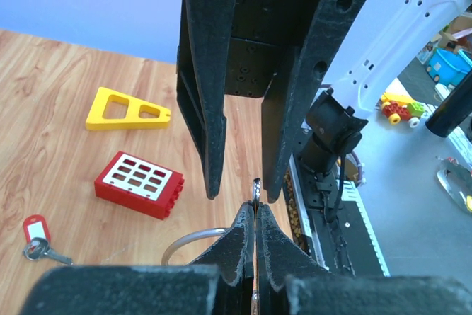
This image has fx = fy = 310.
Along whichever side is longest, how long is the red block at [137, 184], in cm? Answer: 10.1 cm
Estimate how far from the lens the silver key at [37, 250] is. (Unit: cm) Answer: 34.0 cm
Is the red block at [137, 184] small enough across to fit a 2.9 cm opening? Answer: no
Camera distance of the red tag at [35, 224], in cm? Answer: 35.9 cm
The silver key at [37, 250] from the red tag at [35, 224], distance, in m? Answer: 0.037 m
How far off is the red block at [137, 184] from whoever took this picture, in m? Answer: 0.402 m
